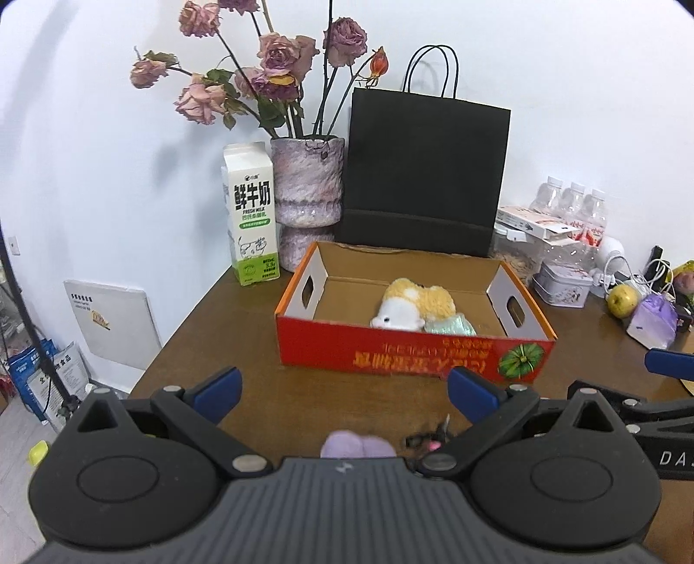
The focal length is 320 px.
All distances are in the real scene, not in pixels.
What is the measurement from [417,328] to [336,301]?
0.533ft

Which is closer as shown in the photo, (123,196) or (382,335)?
(382,335)

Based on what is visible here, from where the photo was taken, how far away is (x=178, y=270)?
744 mm

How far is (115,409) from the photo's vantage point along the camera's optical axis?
0.227 feet

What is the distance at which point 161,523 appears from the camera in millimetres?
37

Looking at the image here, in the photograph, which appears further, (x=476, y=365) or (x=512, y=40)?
(x=512, y=40)

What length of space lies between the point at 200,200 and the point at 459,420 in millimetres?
653

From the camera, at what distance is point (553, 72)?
0.432 metres

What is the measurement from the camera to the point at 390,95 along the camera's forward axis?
0.429m

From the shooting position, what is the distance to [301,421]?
0.305 meters

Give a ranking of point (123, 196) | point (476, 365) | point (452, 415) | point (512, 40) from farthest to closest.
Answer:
1. point (123, 196)
2. point (512, 40)
3. point (476, 365)
4. point (452, 415)

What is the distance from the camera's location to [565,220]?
0.538 m

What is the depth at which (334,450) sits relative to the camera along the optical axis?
21.8cm

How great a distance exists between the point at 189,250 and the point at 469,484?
0.785m

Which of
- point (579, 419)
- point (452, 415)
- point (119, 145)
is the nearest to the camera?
point (579, 419)

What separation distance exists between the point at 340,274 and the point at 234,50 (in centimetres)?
50.2

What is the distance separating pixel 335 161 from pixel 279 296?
0.234m

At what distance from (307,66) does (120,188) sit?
0.601 meters

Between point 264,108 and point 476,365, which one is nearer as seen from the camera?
point 476,365

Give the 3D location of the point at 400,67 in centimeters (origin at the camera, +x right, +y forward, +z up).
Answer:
(10.1, 48.4, 40.5)

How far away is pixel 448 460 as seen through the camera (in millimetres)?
60

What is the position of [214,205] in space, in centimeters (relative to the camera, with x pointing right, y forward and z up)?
(-28.8, 65.4, 18.2)

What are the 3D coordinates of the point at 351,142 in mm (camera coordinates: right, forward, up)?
(10, 468, 226)
